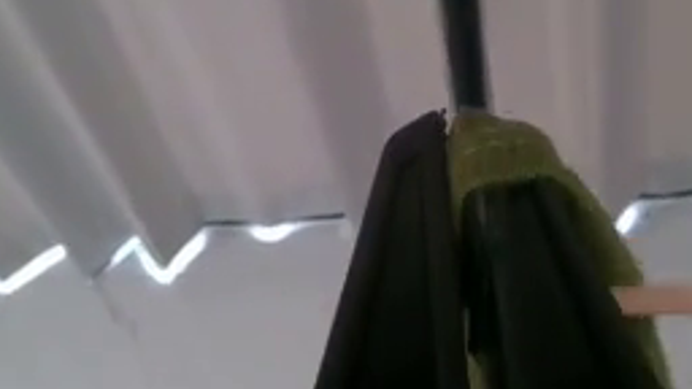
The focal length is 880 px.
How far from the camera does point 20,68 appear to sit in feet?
4.54

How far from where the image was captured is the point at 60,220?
1617mm

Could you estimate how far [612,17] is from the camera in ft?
3.95

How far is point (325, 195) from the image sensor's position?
161.8cm

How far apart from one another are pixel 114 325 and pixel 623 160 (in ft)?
3.12

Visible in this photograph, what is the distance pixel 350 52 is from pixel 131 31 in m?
0.35

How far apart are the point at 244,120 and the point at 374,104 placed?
0.749 feet

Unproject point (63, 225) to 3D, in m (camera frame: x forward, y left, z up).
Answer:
(1.628, 0.519, -0.058)

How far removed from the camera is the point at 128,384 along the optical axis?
5.032ft

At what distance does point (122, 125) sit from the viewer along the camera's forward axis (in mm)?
1485

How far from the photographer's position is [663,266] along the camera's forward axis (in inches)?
56.95

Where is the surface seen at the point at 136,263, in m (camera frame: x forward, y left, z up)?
(1.717, 0.406, -0.135)

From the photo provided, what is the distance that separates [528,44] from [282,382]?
26.82 inches

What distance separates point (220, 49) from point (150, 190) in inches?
13.42

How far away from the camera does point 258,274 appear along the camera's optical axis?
5.378ft

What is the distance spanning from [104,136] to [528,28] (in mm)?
714

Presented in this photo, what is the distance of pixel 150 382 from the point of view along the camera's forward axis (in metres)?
1.53

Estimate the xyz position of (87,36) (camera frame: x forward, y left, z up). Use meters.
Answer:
(1.368, 0.401, 0.246)
